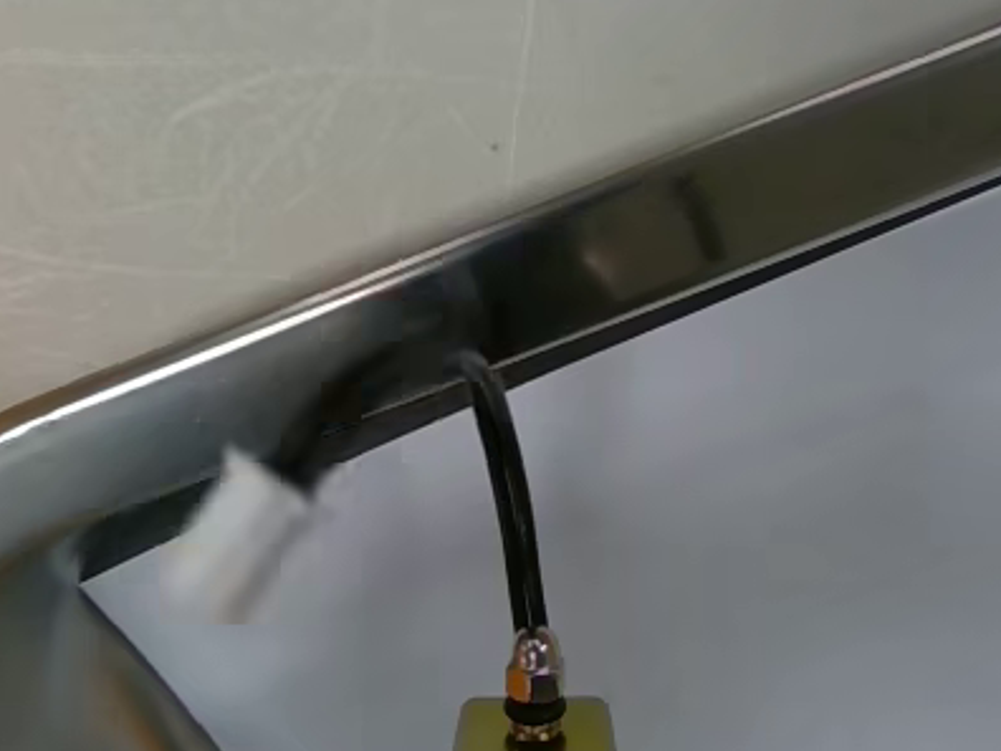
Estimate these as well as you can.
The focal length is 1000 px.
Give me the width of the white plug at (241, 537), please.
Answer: Best guess: 0.012 m.
